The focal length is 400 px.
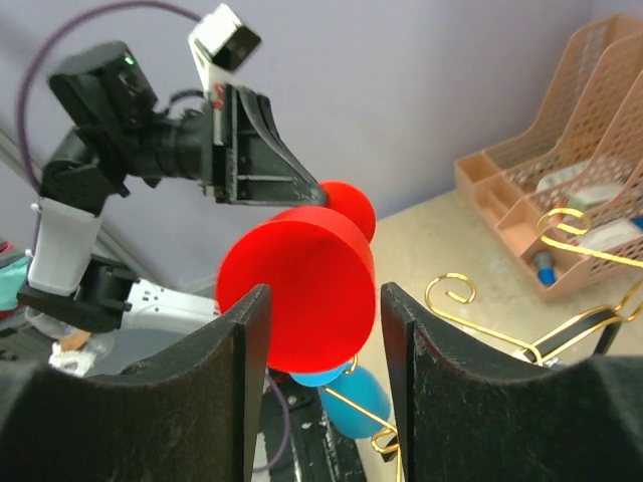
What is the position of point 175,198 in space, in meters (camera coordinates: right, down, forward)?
(-0.308, -0.097, 0.792)

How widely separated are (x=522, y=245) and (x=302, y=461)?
1.786ft

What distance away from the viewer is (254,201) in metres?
0.349

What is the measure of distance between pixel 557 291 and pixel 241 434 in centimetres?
69.3

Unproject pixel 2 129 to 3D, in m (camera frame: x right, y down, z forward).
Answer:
(-0.530, -0.191, 0.634)

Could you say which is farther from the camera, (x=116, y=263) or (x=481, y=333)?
(x=481, y=333)

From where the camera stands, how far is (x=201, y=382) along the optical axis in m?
0.068

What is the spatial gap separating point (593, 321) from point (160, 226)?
30.37 inches

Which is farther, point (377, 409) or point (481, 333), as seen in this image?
point (481, 333)

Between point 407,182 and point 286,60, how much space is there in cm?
38.7

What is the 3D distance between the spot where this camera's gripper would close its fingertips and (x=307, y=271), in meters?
0.045

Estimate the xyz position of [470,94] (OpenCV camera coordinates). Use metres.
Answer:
(0.289, -0.308, 0.797)

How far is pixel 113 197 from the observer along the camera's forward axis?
2.492ft

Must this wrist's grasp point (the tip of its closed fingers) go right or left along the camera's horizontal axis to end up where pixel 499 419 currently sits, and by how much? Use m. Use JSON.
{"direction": "right", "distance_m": 0.024}

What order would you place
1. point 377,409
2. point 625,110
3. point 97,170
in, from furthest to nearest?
1. point 625,110
2. point 377,409
3. point 97,170

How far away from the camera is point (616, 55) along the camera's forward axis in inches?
25.87

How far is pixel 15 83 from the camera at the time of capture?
0.599 m

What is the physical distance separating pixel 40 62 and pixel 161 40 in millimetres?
166

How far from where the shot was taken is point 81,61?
314mm

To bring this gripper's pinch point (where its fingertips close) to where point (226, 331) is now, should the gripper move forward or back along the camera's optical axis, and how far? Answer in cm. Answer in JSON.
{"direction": "back", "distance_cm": 5.5}

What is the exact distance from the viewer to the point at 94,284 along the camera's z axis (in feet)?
1.804

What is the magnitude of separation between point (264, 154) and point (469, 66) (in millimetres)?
596

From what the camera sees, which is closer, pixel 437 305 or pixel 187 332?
pixel 187 332

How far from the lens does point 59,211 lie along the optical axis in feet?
1.337

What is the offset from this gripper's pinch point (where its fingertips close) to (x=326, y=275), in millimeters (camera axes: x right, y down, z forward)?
(0, -2, 43)

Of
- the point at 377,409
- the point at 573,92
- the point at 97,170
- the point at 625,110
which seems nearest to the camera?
the point at 97,170

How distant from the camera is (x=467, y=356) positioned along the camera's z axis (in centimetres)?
7.8
